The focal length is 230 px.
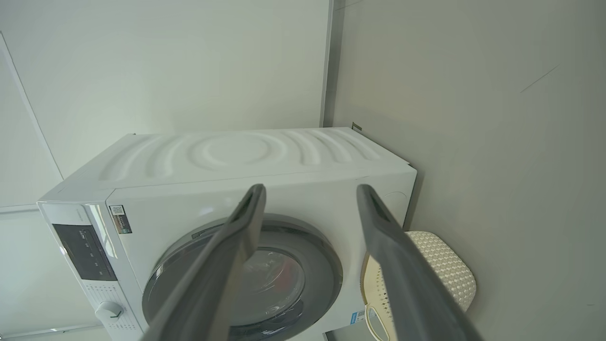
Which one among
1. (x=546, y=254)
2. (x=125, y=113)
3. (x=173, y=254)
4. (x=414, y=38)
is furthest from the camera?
(x=125, y=113)

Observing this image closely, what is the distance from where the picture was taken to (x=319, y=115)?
1.01m

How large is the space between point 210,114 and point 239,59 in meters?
0.22

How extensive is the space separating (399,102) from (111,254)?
767 millimetres

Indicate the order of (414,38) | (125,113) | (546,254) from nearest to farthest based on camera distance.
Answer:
(546,254) < (414,38) < (125,113)

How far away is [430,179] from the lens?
54.8 cm

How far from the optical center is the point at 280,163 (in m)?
0.57

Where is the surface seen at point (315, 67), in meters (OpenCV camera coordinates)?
(0.050, -0.475, 0.917)

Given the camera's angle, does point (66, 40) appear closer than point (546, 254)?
No

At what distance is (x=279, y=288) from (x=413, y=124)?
58.7cm

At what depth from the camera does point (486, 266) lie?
0.42 meters

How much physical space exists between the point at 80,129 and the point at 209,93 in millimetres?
457

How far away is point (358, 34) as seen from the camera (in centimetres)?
84.0

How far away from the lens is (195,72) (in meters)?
0.80

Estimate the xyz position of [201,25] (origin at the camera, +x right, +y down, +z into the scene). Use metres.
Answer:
(-0.333, -0.528, 0.744)

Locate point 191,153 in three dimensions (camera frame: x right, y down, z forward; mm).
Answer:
(-292, -87, 607)

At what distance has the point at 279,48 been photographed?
846 millimetres

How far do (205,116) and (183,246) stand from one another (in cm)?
58.5

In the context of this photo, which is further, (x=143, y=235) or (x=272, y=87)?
(x=272, y=87)

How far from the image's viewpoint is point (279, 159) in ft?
1.96

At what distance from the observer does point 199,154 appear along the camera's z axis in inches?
23.96

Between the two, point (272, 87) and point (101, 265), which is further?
point (272, 87)

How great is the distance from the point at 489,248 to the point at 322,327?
0.52m
